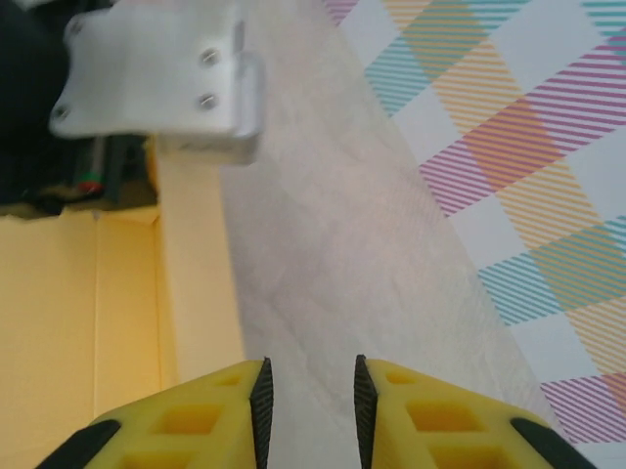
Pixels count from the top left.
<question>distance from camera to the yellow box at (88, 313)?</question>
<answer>approx. 9.4 inches</answer>
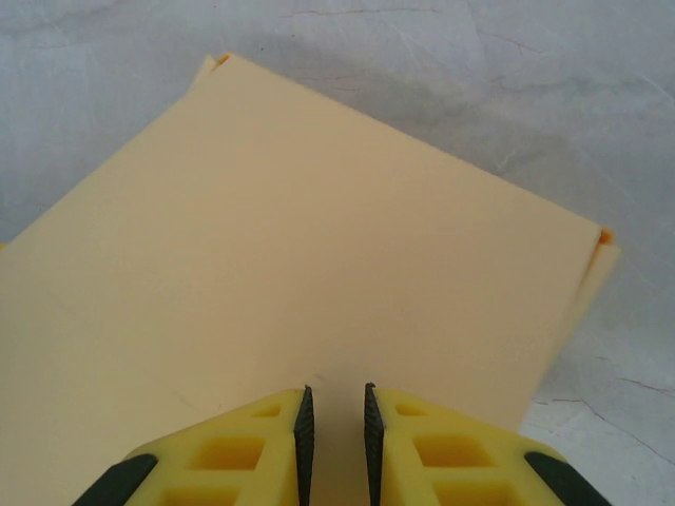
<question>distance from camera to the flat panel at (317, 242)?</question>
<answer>approx. 5.2 inches</answer>
